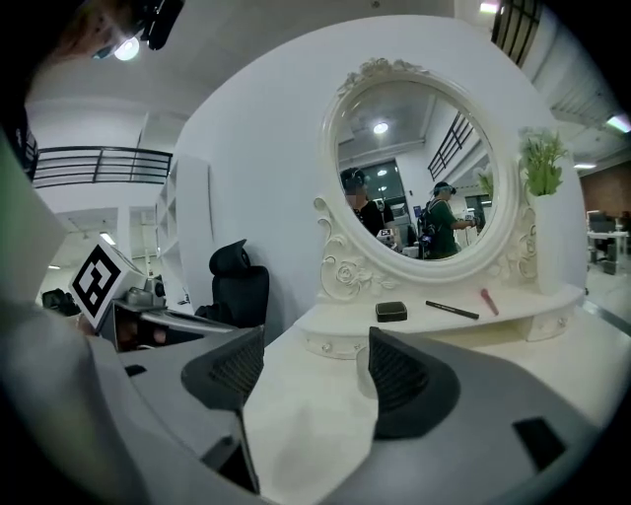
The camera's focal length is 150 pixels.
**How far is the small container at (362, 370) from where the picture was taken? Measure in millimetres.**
203

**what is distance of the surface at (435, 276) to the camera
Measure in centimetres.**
29.0

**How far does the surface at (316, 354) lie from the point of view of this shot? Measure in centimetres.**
34.3

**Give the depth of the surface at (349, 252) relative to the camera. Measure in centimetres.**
39.4

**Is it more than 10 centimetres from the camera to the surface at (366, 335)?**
yep

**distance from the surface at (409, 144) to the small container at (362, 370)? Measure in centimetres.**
54.3

